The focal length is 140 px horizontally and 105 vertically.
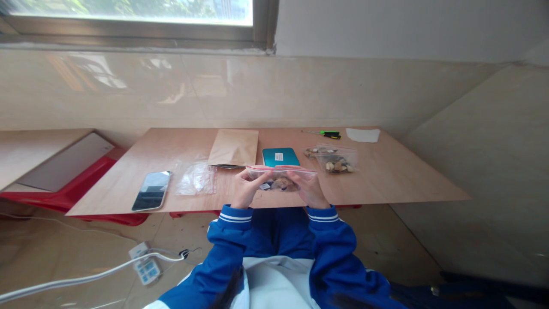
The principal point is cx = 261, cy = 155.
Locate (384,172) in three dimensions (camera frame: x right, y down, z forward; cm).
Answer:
(46.6, 8.5, 52.1)

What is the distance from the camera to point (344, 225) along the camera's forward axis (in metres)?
0.27

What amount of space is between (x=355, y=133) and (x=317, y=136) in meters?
0.22

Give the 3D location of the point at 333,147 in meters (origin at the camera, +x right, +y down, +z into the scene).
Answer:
(0.290, -0.044, 0.554)

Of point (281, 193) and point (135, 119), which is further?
point (135, 119)

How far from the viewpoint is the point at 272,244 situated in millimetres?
435

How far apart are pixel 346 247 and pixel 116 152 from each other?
1.12m

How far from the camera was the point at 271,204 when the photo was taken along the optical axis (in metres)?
0.42

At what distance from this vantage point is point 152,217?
91.1 centimetres

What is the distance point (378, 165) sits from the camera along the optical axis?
547mm

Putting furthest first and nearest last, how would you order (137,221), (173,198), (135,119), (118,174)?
(137,221)
(135,119)
(118,174)
(173,198)

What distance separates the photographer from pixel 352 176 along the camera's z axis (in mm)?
506

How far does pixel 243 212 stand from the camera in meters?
0.28

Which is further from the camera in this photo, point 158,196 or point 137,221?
point 137,221

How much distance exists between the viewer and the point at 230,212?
0.27 meters

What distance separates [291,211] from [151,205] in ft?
1.42

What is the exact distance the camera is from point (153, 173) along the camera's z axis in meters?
0.48

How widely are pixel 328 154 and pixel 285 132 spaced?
10.55 inches

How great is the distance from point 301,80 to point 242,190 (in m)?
0.55

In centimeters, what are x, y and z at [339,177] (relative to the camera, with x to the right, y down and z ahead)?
(28.0, 10.9, 49.7)

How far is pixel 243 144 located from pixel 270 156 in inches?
4.80

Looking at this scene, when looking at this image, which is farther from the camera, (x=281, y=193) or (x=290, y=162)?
(x=290, y=162)

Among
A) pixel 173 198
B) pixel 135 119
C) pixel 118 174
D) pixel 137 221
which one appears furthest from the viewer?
pixel 137 221
